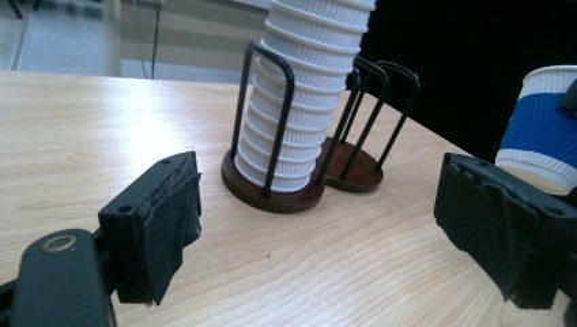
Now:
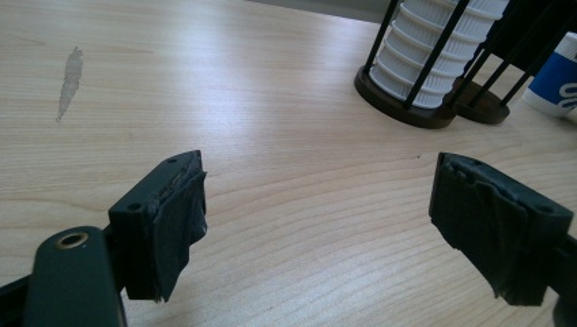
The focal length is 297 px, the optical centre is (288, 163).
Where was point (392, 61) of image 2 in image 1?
[248, 151]
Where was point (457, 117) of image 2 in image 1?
[328, 192]
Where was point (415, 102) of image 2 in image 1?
[275, 188]
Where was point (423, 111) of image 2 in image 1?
[285, 195]
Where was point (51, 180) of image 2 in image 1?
out of view
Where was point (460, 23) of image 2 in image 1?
[295, 118]
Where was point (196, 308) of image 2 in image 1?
out of view
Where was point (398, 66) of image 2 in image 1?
[252, 155]
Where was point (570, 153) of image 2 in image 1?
hidden
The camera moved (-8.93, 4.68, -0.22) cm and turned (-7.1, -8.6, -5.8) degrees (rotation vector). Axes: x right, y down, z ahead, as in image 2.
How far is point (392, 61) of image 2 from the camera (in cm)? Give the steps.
Same point in image 1: (248, 151)
Lens distortion: small
Corrected for the turn = (248, 151) rotated by (7.1, 8.6, 5.8) degrees = (296, 112)
Parallax in x = 296 − 392 = -96 px
Pixels from centre = 296 − 288 = 8 px
Depth = (focal length × move right − pixels from centre × move ahead) / parallax = (297 × (-8.93) − 8 × (-0.22)) / (-96) = (-2652.21 − (-1.76)) / (-96) = -2650.45 / (-96) = 27.6 cm
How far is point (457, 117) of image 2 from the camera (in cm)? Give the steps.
Same point in image 1: (328, 192)
Lens distortion: small
Corrected for the turn = (328, 192) rotated by (7.1, 8.6, 5.8) degrees = (373, 162)
Parallax in x = 373 − 457 = -84 px
Pixels from centre = 373 − 288 = 85 px
Depth = (focal length × move right − pixels from centre × move ahead) / parallax = (297 × (-8.93) − 85 × (-0.22)) / (-84) = (-2652.21 − (-18.7)) / (-84) = -2633.51 / (-84) = 31.4 cm
